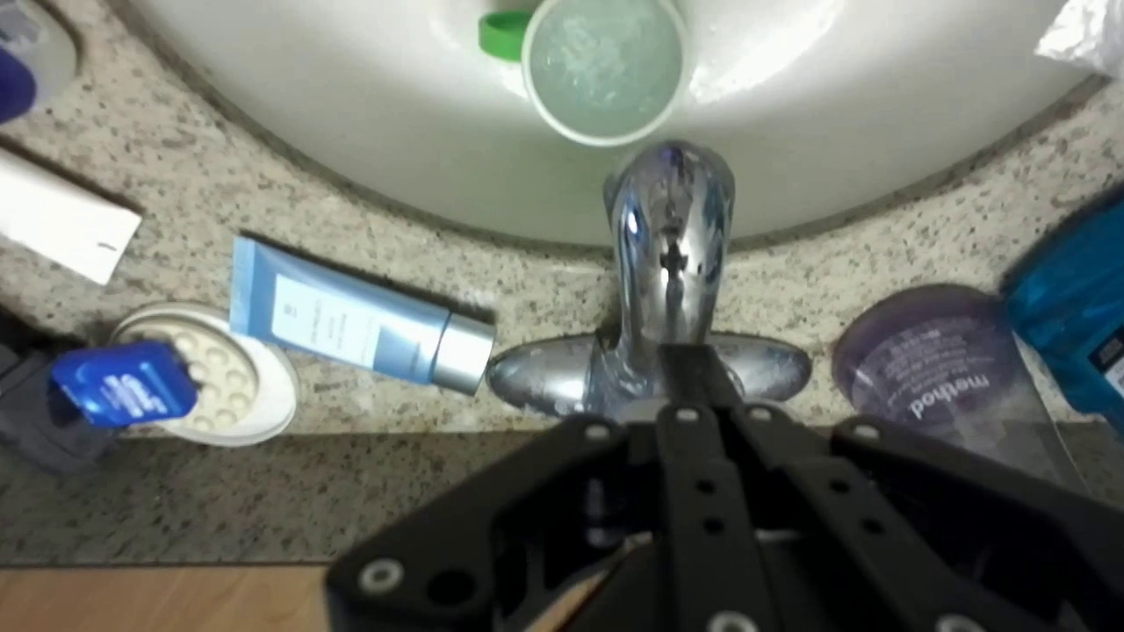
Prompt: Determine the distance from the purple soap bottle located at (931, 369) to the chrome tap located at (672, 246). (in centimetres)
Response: 14.3 cm

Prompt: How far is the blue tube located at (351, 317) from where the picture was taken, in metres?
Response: 0.286 m

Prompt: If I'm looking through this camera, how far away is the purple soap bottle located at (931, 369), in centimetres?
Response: 26.8 cm

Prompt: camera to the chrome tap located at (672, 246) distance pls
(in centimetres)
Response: 20.1 cm

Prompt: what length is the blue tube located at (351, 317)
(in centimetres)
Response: 11.9 cm

